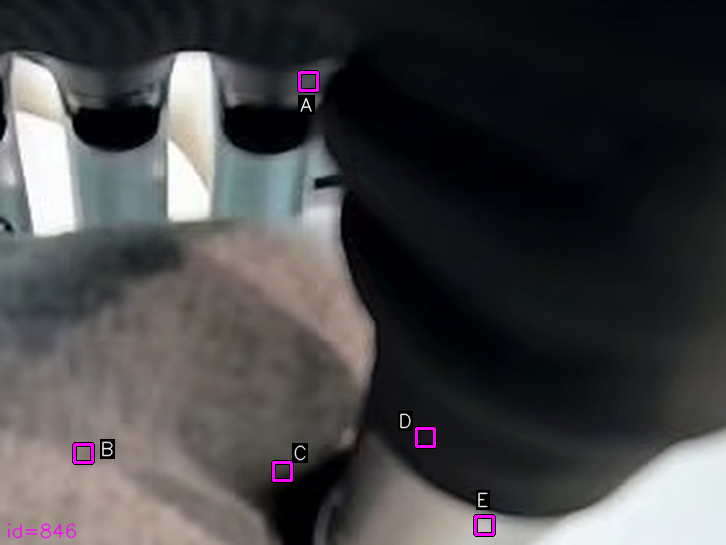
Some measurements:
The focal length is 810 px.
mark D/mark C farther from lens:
Mark C.
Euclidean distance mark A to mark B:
2.2 in.
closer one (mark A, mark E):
Mark E.
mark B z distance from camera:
3.9 in.
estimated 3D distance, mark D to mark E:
0.6 in.
